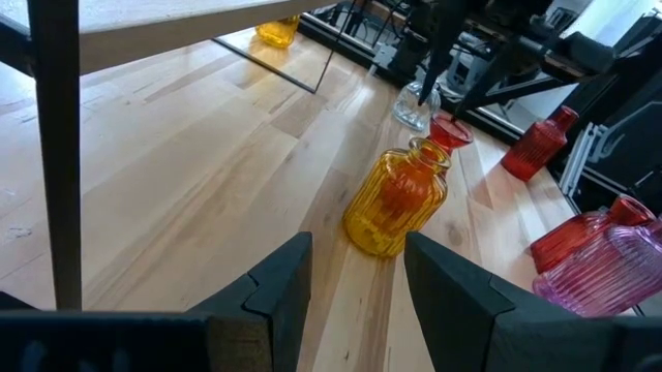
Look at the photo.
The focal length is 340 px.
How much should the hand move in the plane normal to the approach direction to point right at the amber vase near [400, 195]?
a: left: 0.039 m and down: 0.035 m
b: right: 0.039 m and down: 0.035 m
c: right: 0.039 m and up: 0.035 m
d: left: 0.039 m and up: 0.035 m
b
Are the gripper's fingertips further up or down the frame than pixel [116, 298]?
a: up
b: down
a
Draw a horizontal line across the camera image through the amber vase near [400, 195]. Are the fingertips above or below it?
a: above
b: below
b
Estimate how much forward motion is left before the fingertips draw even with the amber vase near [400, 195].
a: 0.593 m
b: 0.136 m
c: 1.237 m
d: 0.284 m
b
